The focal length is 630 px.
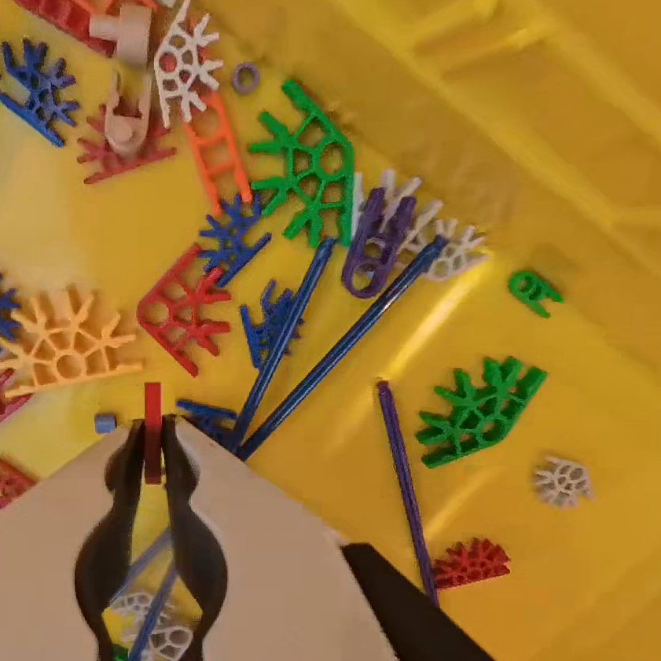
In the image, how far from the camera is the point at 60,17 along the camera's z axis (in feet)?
0.46

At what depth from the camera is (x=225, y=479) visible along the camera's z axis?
109 mm

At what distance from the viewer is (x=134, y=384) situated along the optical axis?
0.548 ft

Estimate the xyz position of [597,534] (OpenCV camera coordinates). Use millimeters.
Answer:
(80, 66, 213)

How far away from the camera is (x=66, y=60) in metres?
0.15

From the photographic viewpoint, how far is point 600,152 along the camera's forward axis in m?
0.12

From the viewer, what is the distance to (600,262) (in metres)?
0.15

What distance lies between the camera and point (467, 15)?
100 millimetres

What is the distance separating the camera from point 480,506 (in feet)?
0.66

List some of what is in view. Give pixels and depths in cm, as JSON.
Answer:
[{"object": "green connector", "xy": [477, 409], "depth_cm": 18.6}, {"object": "pale orange fan-shaped connector", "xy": [68, 346], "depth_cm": 15.7}, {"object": "red corner connector", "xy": [183, 309], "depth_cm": 16.5}]
